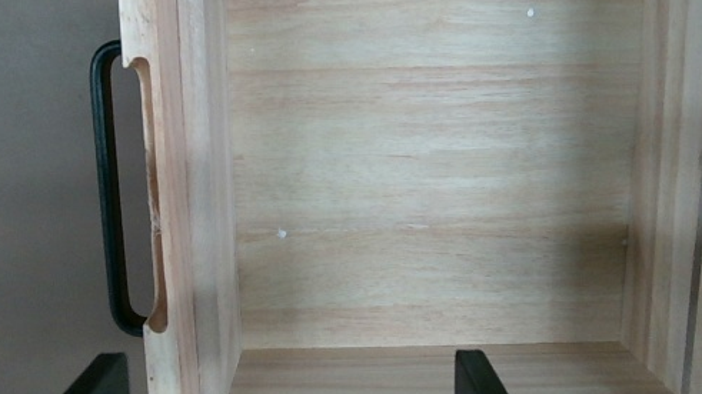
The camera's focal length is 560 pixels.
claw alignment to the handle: 10.8cm to the left; 0.9cm up
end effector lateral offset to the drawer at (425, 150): 7.5cm to the right
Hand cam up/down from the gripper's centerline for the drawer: up
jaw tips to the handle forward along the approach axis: 14.7cm
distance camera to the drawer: 35.6cm
